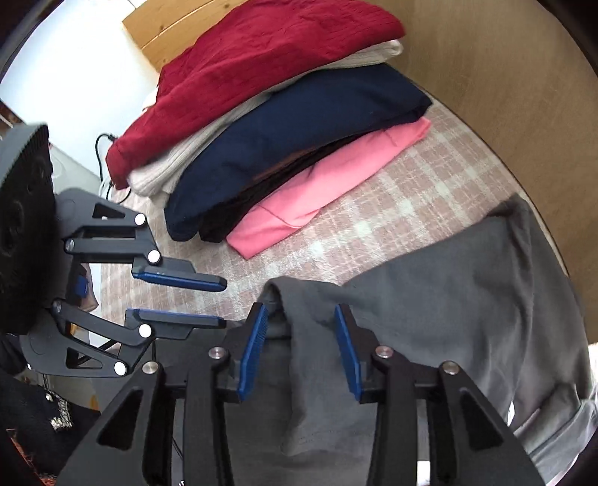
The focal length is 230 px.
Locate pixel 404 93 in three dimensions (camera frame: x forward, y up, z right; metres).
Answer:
(0.133, 0.116, 0.079)

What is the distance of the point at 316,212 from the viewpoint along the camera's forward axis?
7.37 inches

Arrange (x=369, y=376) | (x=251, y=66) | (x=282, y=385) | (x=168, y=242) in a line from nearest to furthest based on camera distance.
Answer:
(x=369, y=376)
(x=251, y=66)
(x=282, y=385)
(x=168, y=242)

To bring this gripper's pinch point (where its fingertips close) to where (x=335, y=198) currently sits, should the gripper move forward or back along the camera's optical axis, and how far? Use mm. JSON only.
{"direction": "forward", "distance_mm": 57}

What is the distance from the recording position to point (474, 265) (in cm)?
13.7

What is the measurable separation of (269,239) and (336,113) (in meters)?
0.11

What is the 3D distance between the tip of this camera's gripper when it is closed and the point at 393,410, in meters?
0.08

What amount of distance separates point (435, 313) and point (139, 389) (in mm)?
173

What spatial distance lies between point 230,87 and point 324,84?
6.4 centimetres

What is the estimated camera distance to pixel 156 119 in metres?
0.11

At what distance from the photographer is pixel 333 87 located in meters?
0.13

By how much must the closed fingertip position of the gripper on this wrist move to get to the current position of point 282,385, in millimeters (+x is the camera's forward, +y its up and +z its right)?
(23, -69, -15)

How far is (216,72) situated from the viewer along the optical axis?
0.11 meters

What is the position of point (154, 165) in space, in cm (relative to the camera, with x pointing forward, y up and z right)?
(13.4, 5.9, -10.5)

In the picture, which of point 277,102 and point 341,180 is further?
point 341,180

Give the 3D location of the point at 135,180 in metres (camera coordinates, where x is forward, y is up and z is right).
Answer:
(0.134, 0.050, -0.123)

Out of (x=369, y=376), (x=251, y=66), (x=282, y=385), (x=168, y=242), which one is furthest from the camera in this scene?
(x=168, y=242)

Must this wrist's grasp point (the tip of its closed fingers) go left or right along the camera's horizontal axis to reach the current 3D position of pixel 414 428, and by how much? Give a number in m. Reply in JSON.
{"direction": "right", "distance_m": 0.030}

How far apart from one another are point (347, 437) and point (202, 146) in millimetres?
228

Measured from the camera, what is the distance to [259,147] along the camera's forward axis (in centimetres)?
13.5

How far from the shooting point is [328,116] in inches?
5.26

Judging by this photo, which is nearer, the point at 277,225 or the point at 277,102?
the point at 277,102

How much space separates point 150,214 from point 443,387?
1.234 ft

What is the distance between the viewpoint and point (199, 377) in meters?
0.07

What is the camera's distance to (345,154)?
0.586 ft

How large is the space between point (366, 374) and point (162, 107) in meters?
0.18

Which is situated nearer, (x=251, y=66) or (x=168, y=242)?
(x=251, y=66)
